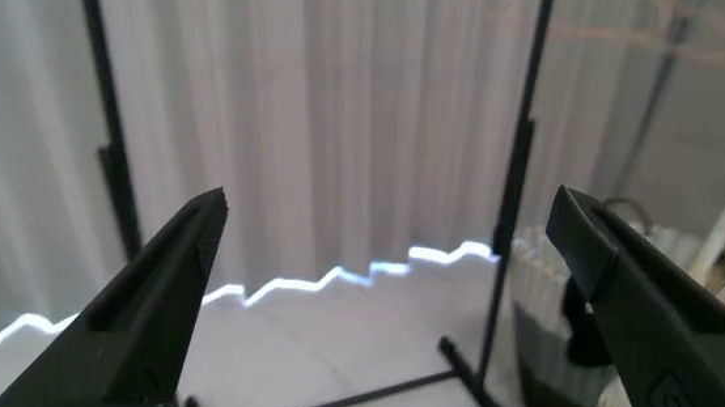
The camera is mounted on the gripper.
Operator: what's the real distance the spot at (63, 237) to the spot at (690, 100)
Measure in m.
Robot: 2.194
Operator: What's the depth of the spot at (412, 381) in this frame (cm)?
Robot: 117.0
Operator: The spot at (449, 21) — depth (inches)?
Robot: 54.2
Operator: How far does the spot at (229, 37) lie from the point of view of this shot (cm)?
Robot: 121.5
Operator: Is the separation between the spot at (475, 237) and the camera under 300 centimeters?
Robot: yes
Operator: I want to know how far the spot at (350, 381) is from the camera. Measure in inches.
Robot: 46.1
